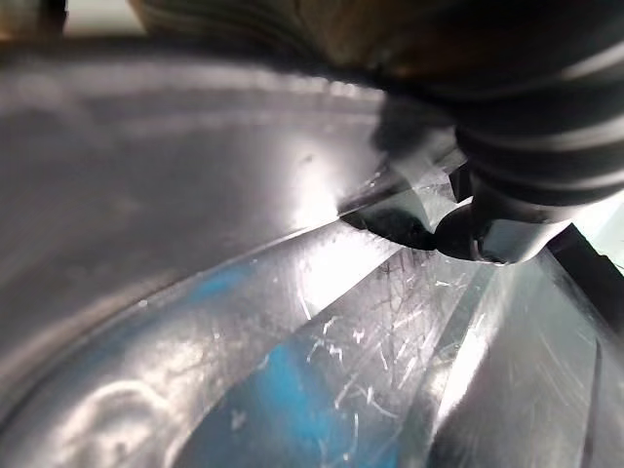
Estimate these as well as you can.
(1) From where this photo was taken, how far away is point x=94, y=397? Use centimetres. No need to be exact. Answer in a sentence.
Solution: The distance between the lens and point x=94, y=397 is 7 cm.
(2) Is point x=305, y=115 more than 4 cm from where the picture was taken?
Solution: Yes.
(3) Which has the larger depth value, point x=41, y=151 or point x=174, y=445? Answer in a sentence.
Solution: In this photo, of point x=41, y=151 and point x=174, y=445, the more distant one is point x=174, y=445.
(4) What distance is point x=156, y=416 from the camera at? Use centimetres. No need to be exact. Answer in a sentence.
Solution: In this image, the depth of point x=156, y=416 is roughly 7 cm.
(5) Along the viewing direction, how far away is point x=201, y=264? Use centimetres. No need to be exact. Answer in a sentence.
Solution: Point x=201, y=264 is at a depth of 7 cm.
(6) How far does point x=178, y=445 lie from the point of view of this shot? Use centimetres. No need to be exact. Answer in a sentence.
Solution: Point x=178, y=445 is at a depth of 7 cm.
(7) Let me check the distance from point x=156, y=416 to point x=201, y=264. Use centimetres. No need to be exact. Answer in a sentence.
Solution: Measured point to point, point x=156, y=416 and point x=201, y=264 are 4 cm apart.
